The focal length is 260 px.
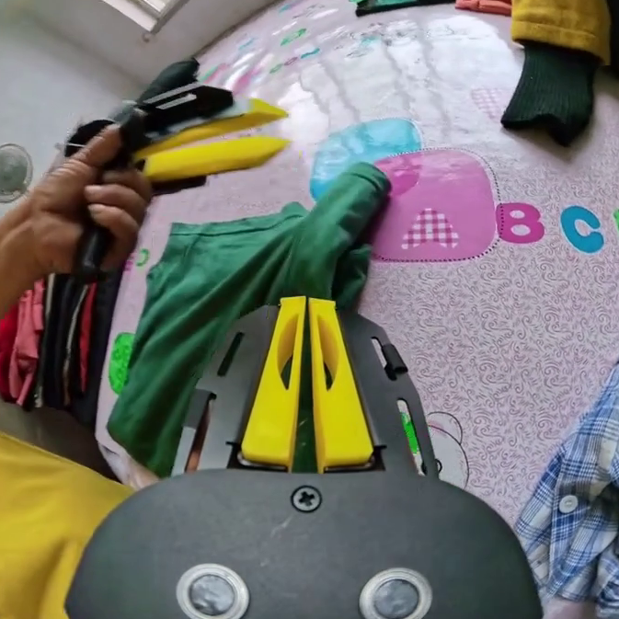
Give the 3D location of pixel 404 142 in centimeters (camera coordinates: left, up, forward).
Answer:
(-11.3, 19.4, 25.1)

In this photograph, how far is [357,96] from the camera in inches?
12.16

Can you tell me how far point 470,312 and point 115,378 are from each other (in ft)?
1.99

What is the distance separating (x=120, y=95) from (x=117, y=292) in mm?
2286

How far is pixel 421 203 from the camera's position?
0.23 m

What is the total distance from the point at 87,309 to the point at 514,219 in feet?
2.77

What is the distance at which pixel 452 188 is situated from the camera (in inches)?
8.39

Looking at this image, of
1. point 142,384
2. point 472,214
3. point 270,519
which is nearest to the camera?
point 270,519

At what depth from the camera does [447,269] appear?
20.2 cm

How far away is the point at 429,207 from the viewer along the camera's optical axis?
0.22 metres

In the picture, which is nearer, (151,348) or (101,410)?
(151,348)

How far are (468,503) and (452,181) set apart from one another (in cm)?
26.4

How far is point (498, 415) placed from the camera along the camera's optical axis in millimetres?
157

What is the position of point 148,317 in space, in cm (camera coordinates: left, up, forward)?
(25.9, -1.5, 36.6)

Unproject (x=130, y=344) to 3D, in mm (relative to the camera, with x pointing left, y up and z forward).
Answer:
(359, -74, 439)

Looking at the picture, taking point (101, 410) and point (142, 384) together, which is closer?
point (142, 384)

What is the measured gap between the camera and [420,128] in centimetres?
24.4

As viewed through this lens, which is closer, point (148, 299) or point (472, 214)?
point (472, 214)

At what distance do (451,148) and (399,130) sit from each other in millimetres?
73

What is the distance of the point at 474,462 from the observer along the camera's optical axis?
0.510 feet

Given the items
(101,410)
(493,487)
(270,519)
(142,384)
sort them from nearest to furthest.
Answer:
(270,519) < (493,487) < (142,384) < (101,410)

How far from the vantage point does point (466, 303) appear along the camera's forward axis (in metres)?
0.19

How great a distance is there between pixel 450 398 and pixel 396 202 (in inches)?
7.47
